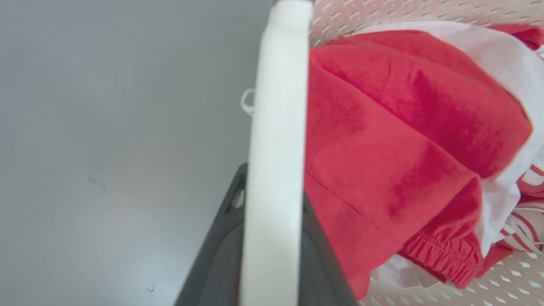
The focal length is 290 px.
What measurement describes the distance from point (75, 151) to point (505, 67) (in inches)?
10.95

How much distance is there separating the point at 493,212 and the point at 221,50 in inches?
8.36

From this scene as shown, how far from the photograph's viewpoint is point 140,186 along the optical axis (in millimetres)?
214

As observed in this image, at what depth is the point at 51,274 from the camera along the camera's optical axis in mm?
212

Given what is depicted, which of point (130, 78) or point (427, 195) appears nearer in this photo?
point (427, 195)

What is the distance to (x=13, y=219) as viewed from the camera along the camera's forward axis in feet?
0.660

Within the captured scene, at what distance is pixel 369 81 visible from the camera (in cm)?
13.7

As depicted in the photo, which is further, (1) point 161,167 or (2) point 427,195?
(1) point 161,167

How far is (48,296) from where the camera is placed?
215 mm

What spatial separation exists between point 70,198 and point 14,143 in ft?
0.193

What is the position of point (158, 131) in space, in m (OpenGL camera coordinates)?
(-0.084, 0.016, -0.207)

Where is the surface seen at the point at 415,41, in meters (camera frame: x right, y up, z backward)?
(0.076, 0.060, -0.155)

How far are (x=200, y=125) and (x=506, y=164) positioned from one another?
19.1cm

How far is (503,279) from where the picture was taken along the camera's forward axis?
0.715ft

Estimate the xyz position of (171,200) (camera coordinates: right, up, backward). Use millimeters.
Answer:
(-79, -38, -222)

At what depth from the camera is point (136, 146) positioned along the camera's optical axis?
0.206 meters

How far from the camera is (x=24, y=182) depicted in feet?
0.653

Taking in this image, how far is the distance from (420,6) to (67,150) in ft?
0.820

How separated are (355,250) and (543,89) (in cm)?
13.2

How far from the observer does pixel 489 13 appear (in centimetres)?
16.7
